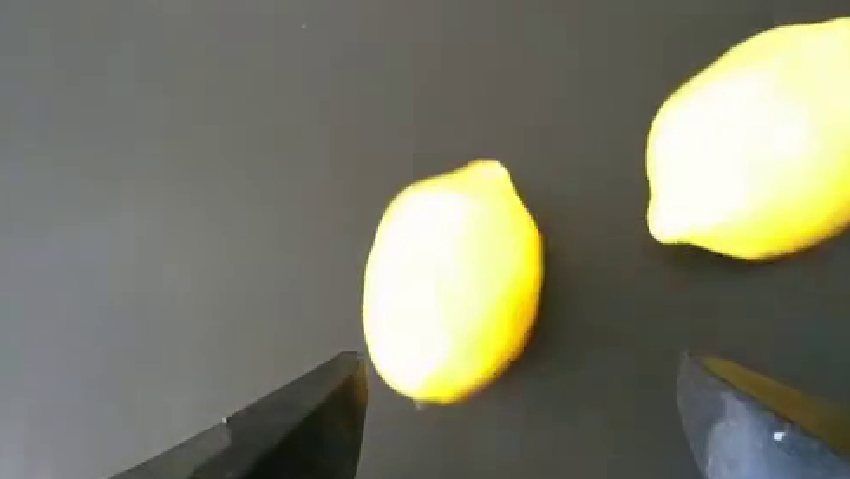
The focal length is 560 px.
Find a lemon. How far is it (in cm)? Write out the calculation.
Location: (793, 132)
Edge pixels: (740, 43), (835, 233)
Apparent size = √((835 - 740)² + (233 - 43)²) = 212 px
Actual size ≈ 4.7 cm
Depth = focal length × actual size / apparent size = 560 × 4.7 / 212 = 12.4 cm
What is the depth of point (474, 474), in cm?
17.9
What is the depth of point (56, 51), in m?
0.285
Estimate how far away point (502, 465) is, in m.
0.176
